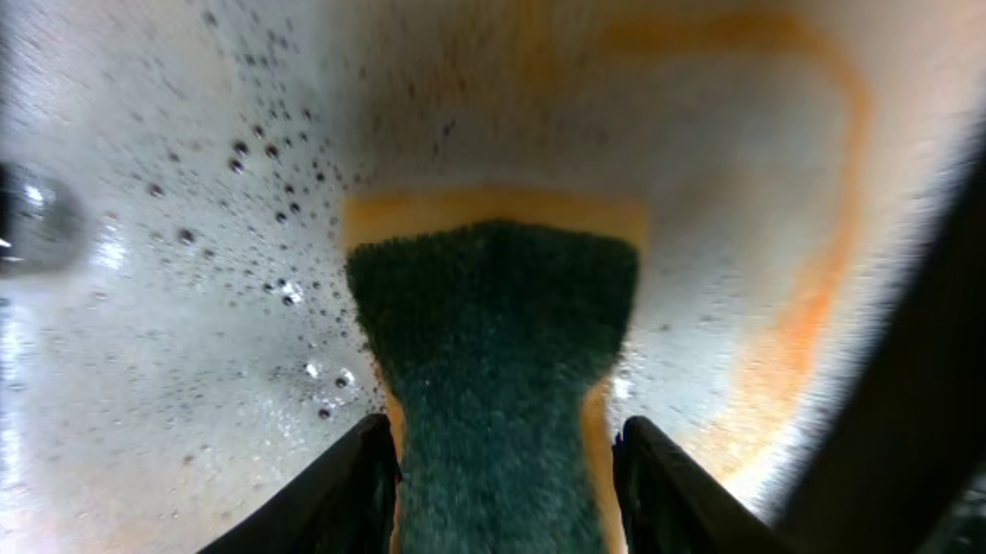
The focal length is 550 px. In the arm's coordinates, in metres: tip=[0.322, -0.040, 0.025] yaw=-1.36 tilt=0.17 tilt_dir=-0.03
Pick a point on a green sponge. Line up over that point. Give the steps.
Green sponge: pixel (493, 352)
Going straight down, the gripper lands at: (497, 387)
Gap right in the picture: about 0.000 m
Gap up in the picture: about 0.008 m
Picture right, in the arm's axes = (cos(yaw), sin(yaw)) = (cos(-1.36), sin(-1.36)) = (0.209, -0.978)
Picture up, in the arm's axes = (-sin(yaw), cos(yaw)) = (0.978, 0.209)
Move = gap right * picture right + gap up * picture up = 0.000 * (0.209, -0.978) + 0.008 * (0.978, 0.209) = (0.008, 0.002) m
Goal = tip + move = (0.322, -0.040) + (0.008, 0.002) = (0.330, -0.038) m
Distance to move = sqrt(0.008^2 + 0.002^2) = 0.008 m
Lined up to begin with (within 0.02 m)? 0.008 < 0.02, so yes
